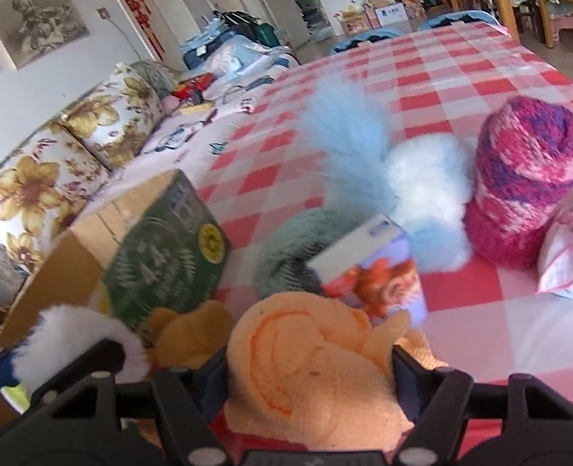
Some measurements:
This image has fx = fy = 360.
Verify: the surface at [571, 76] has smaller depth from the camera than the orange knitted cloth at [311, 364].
no
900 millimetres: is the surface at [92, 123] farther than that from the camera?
yes
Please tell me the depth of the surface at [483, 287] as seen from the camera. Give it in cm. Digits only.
19.7
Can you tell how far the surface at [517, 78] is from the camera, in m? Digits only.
0.382
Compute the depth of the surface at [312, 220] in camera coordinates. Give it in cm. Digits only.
23.4
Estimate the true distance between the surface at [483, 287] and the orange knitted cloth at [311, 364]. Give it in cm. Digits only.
14.8
